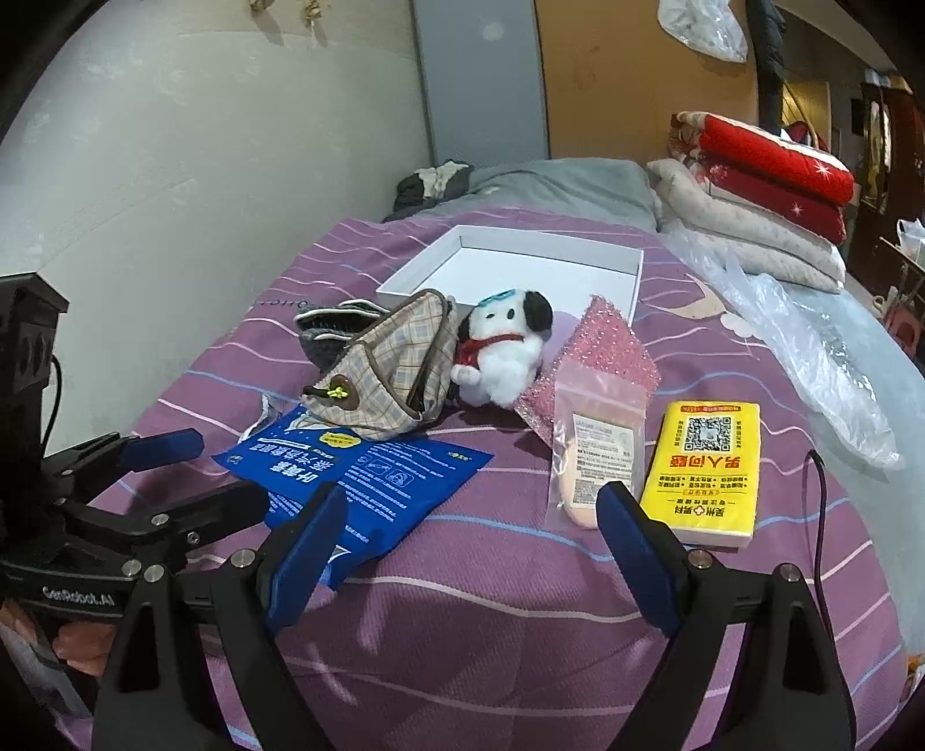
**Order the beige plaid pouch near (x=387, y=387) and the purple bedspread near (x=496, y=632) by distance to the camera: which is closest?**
the purple bedspread

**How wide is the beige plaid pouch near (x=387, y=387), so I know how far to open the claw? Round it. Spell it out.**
ten centimetres

